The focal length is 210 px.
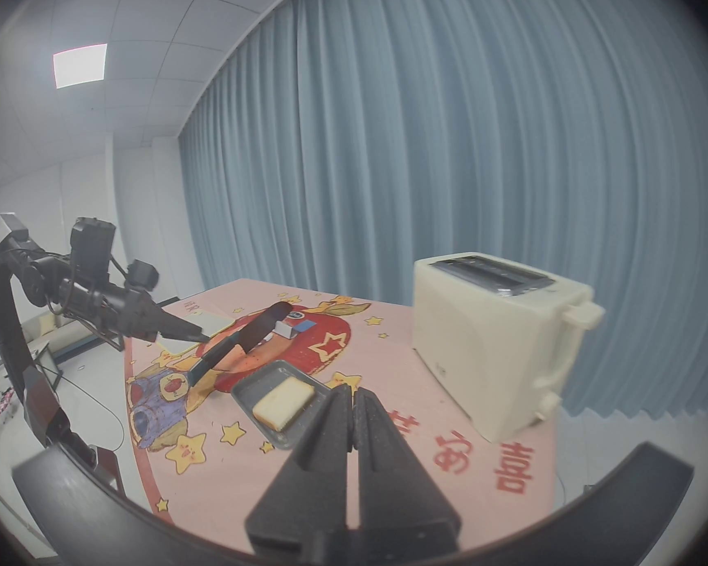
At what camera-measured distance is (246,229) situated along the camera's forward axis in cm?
182.5

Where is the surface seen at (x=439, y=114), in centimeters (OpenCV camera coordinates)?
(35.8, -69.8, 70.4)

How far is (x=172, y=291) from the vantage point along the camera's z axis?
3.074 meters

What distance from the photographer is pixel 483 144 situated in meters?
0.669

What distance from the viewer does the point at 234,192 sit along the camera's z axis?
5.887ft

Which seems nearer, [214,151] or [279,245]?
[279,245]

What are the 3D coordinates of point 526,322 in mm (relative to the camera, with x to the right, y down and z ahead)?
(140, 33, 144)

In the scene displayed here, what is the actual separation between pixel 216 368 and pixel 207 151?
9.145 ft

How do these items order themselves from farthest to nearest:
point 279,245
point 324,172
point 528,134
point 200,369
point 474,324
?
point 279,245
point 324,172
point 528,134
point 200,369
point 474,324

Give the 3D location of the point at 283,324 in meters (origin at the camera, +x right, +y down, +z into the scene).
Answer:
(-0.158, 0.093, 0.460)

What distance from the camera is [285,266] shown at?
5.340 feet

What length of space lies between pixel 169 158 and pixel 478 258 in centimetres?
459.7

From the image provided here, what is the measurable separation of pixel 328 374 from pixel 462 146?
93.7 cm

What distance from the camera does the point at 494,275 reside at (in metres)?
0.225

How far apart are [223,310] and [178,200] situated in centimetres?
375.1

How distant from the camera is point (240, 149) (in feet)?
5.056

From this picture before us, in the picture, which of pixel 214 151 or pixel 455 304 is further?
pixel 214 151

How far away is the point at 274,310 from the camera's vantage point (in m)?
0.455

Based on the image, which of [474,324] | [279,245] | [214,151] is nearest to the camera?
[474,324]

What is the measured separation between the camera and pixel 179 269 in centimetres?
310.2

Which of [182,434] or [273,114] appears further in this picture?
[273,114]

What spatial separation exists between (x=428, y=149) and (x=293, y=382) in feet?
3.187

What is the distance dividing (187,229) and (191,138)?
1.544 metres
